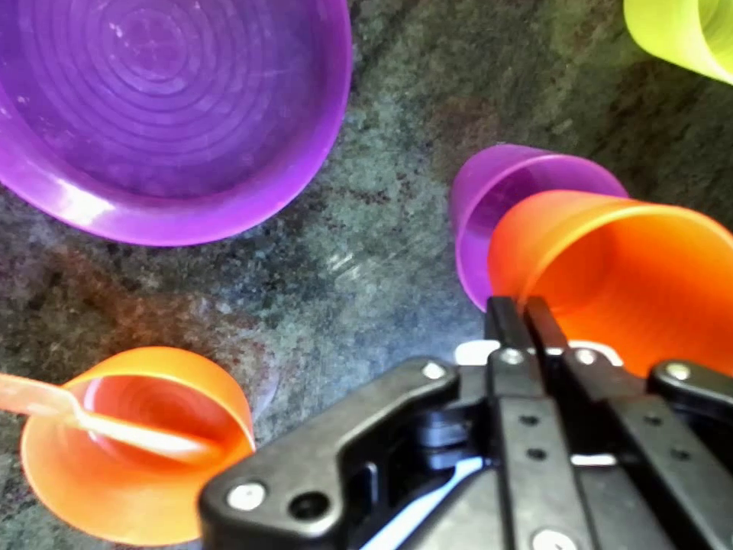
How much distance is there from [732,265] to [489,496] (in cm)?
11.9

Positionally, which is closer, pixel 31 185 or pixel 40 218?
pixel 31 185

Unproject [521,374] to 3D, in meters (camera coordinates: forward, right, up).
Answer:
(0.118, 0.033, -0.021)

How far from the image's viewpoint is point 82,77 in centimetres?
27.5

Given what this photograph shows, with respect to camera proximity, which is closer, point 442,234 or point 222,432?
point 442,234

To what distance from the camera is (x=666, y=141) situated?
0.967 feet

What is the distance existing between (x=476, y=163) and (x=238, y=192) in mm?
124

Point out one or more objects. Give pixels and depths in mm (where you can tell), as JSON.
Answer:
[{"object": "purple cup", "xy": [479, 198]}, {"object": "orange cup", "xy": [652, 283], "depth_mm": 197}]

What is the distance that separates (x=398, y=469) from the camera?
4.77 inches

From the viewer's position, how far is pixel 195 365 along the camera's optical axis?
0.315 meters

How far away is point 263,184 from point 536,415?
0.224 metres

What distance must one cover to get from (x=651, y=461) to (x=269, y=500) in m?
0.059

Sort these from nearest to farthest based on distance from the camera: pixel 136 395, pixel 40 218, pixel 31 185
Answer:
pixel 31 185, pixel 40 218, pixel 136 395

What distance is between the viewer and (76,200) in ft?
0.946

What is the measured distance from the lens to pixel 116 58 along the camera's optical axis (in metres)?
0.272

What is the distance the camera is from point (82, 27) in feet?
0.874

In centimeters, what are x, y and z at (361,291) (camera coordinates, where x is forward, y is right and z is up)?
(32.6, -0.3, -1.0)

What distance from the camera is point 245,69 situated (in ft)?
0.900
